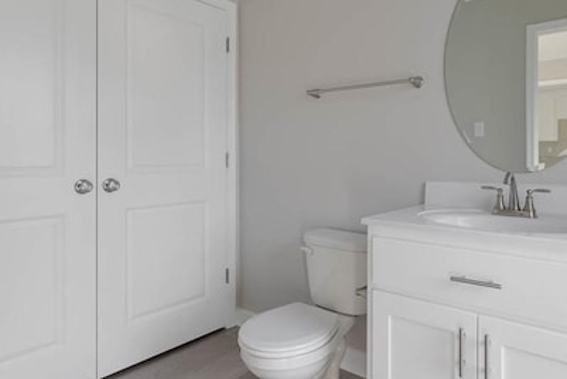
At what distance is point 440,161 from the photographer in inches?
63.2

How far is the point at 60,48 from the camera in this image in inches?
73.4

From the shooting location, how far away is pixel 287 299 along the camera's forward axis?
7.51ft

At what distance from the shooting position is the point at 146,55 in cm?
212

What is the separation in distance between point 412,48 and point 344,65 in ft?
1.22

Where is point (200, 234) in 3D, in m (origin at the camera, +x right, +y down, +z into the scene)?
(-0.45, 0.25, 2.40)

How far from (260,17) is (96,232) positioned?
4.74 ft

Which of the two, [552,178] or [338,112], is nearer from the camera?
[552,178]

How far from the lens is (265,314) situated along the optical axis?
1706 mm

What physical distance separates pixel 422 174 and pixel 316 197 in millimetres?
613

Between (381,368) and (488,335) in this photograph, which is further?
(381,368)

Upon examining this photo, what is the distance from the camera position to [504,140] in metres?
1.43

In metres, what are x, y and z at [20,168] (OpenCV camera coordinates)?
(-1.04, -0.09, 1.80)

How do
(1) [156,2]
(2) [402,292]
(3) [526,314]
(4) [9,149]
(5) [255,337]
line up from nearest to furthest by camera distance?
(3) [526,314] < (2) [402,292] < (5) [255,337] < (4) [9,149] < (1) [156,2]

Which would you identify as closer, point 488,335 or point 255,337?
point 488,335

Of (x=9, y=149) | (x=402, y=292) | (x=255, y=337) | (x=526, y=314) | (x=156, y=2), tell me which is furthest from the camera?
(x=156, y=2)

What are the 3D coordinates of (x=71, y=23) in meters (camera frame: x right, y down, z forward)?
(-0.90, -0.73, 1.88)

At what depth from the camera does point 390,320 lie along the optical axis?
1.25 m

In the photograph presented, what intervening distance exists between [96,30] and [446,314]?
1.90m

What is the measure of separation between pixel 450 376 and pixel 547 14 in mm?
1275

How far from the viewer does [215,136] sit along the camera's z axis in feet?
7.95

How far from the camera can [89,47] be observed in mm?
1944

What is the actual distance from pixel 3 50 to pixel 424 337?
189cm
